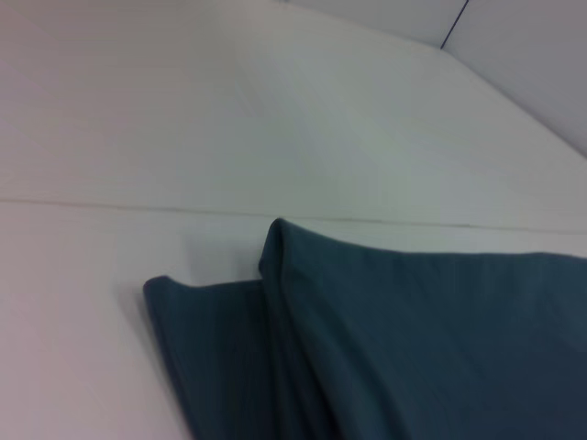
depth of the spot at pixel (x=318, y=374): 27.3 cm.
camera-to-spot at pixel (x=273, y=309) distance: 30.7 cm.
closer: the spot at pixel (x=74, y=63) or the spot at pixel (x=422, y=34): The spot at pixel (x=74, y=63).
the spot at pixel (x=584, y=147)/the spot at pixel (x=87, y=359) farther from lens: The spot at pixel (x=584, y=147).
Euclidean the spot at pixel (x=87, y=359)–the spot at pixel (x=273, y=309): 10.0 cm.
depth of the spot at pixel (x=61, y=419): 22.7 cm.
est. distance the spot at pixel (x=422, y=34) to the spot at pixel (x=318, y=374): 96.4 cm.
